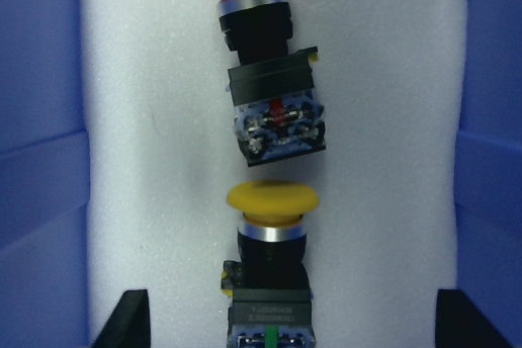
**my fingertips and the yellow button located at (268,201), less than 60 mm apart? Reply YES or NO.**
YES

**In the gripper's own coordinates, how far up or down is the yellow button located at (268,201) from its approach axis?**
26 mm up

